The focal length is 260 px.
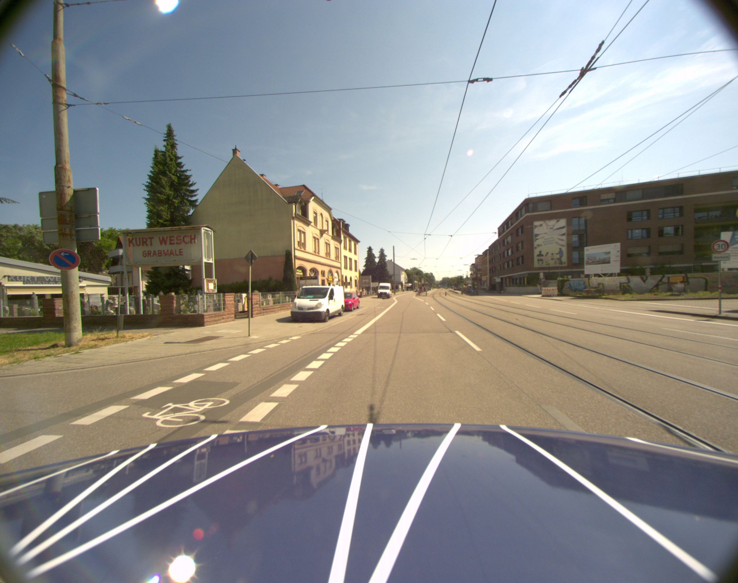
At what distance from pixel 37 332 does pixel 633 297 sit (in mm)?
38668

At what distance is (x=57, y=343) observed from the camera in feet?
27.6

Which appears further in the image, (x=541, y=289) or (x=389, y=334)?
(x=541, y=289)

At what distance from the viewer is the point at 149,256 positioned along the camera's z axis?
1226 centimetres

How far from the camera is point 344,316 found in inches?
671

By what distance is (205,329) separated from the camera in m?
11.2

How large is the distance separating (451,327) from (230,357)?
7935 mm

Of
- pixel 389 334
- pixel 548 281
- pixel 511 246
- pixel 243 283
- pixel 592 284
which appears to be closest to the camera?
pixel 389 334

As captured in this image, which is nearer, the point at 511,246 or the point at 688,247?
the point at 688,247

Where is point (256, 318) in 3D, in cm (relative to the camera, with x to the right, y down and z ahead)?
(-656, 141, 1494)

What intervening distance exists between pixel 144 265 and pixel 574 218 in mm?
57612

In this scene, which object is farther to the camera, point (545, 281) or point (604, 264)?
point (545, 281)

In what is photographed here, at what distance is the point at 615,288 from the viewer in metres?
27.3

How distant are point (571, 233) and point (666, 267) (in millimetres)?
13098

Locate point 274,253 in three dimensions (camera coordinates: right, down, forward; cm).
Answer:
(-982, -419, 2665)

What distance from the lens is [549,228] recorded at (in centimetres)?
4620

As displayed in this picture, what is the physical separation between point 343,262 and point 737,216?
37.9m

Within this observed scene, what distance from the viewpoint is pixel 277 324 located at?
527 inches

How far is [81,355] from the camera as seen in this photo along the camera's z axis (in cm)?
700

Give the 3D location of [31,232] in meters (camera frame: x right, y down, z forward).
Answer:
(-50.56, -9.24, 38.62)

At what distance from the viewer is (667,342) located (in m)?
6.99

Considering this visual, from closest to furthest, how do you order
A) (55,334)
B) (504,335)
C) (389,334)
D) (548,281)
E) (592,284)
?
(504,335)
(389,334)
(55,334)
(592,284)
(548,281)

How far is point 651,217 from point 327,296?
5596 centimetres
